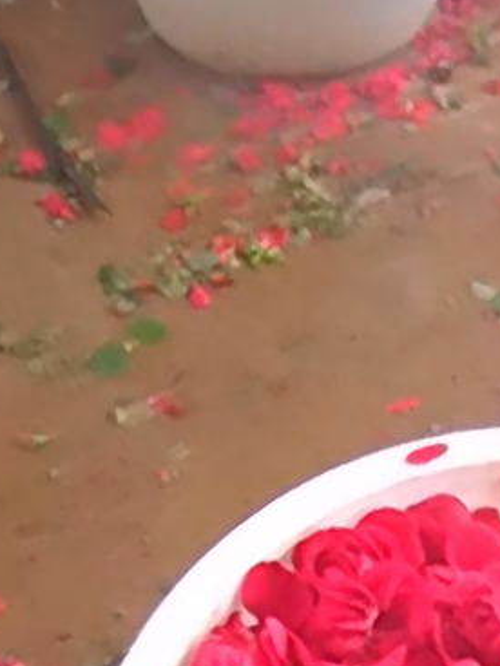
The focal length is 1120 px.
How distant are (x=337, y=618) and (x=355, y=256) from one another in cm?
77.5

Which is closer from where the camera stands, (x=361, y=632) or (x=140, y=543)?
(x=361, y=632)

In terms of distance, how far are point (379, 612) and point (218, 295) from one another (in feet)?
2.32

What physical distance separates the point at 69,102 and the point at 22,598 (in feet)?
2.31

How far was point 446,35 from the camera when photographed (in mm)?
1640

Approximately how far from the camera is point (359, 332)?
126.4 centimetres

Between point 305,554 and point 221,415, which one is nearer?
point 305,554

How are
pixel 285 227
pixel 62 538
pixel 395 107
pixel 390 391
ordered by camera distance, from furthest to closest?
pixel 395 107 > pixel 285 227 > pixel 390 391 > pixel 62 538

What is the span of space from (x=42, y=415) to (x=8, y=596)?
0.20 metres

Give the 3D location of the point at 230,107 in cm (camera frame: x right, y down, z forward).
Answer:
(-2.6, -29.4, 147.2)

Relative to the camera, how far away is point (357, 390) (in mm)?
1207

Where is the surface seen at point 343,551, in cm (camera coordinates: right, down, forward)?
(5.3, 12.5, 64.9)

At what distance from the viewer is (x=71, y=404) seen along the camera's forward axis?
1.16m

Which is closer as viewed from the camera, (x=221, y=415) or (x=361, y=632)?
(x=361, y=632)

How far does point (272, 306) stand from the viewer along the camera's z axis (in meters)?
1.28

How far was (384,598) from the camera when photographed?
2.037 ft

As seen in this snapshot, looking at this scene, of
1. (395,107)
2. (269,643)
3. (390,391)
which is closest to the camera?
(269,643)

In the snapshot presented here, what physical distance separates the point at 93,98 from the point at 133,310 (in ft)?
1.10

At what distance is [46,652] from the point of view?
99.7cm

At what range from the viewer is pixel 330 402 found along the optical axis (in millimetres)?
1195

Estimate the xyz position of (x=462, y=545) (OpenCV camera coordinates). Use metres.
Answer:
(0.127, 0.128, 0.690)

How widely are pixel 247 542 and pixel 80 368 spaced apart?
1.918ft

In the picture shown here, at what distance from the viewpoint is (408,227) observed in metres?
1.38
